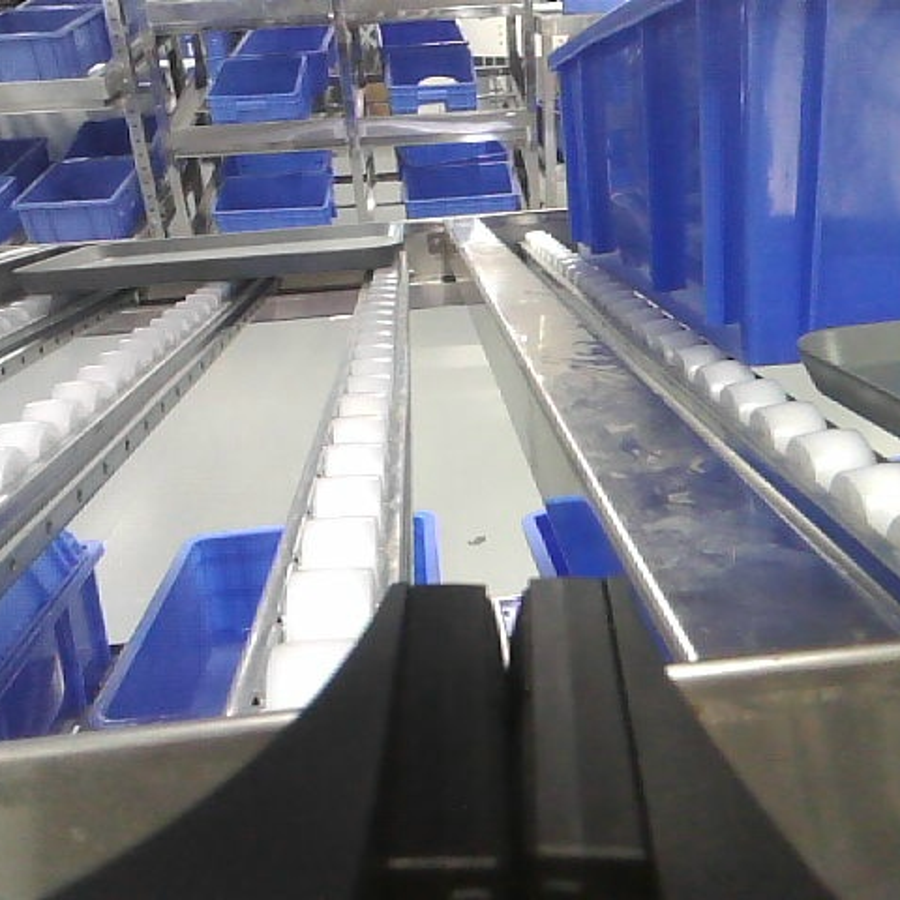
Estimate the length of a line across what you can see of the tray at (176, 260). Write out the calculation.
True size ≈ 34.4 cm
Opposite edges: (15, 273), (400, 244)
Apparent size = √((400 − 15)² + (273 − 244)²) = 386 px
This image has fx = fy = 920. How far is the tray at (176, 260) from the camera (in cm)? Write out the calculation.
Distance from the camera = focal length × true size ÷ apparent size = 920 × 34.4 ÷ 386 = 82.0 cm
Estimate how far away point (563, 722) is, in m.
0.08
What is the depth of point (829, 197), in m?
0.39
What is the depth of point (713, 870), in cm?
6.5
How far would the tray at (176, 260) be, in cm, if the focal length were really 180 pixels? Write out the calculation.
Distance from the camera = focal length × true size ÷ apparent size = 180 × 34.4 ÷ 386 = 16.0 cm
